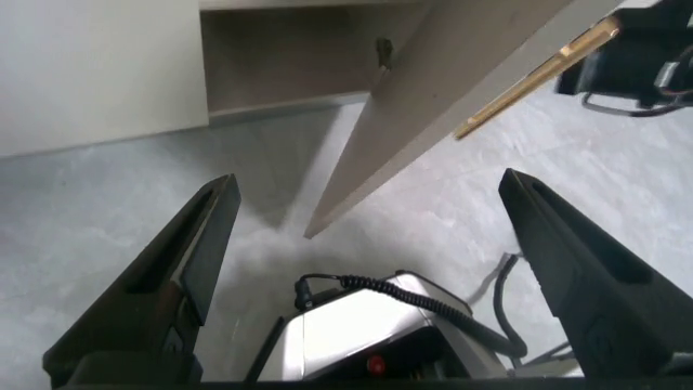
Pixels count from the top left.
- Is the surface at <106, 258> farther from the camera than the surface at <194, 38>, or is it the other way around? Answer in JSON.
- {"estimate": "surface at <106, 258>"}
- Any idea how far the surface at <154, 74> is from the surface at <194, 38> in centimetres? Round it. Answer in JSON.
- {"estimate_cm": 8}
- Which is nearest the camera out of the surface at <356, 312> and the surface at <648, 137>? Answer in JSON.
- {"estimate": "surface at <356, 312>"}
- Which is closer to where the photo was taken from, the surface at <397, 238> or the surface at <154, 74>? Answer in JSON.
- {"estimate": "surface at <154, 74>"}
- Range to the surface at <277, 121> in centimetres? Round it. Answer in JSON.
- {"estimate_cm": 82}
